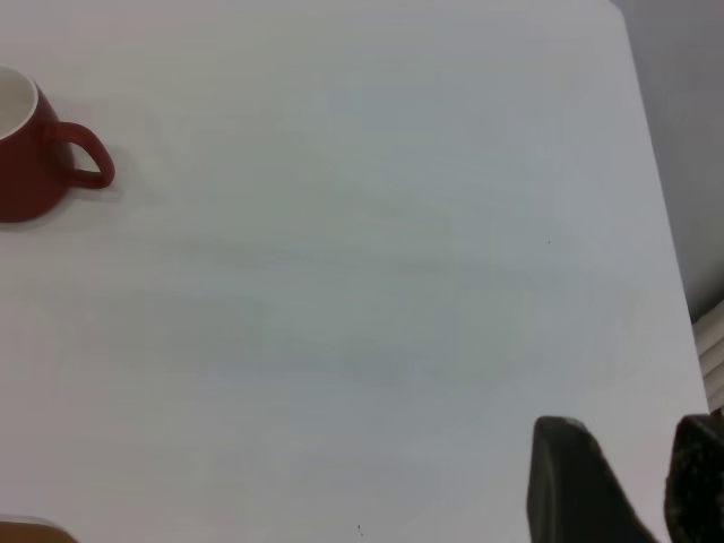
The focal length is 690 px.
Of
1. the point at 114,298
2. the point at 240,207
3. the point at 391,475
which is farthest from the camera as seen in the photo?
the point at 240,207

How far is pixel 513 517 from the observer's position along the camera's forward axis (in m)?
0.458

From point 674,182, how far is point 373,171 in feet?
1.535

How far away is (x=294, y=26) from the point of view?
664mm

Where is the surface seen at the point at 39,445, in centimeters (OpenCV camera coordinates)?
(-20.5, 10.9, 45.0)

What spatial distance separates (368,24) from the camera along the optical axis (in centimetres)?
67.6

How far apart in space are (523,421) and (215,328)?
0.231m

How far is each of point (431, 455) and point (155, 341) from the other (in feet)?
0.690

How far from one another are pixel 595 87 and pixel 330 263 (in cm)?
32.7

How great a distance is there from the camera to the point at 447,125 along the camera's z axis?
624 millimetres

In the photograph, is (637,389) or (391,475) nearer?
(391,475)

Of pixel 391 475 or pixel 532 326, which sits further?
pixel 532 326

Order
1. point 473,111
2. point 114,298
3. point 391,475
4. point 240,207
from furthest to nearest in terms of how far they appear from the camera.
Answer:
point 473,111, point 240,207, point 114,298, point 391,475

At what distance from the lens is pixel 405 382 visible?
0.496 m

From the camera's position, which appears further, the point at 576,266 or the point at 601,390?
the point at 576,266

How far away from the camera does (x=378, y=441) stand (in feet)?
1.552

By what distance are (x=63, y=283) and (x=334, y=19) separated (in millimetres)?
360

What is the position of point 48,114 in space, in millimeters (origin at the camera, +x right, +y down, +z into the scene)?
(-210, -111, 475)

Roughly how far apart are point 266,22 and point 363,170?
19.2cm

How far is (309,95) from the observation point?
623 millimetres

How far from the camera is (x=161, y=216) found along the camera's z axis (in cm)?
54.5

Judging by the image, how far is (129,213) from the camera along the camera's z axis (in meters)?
0.543

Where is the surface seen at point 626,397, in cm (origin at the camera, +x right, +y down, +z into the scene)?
(19.8, 8.8, 51.0)
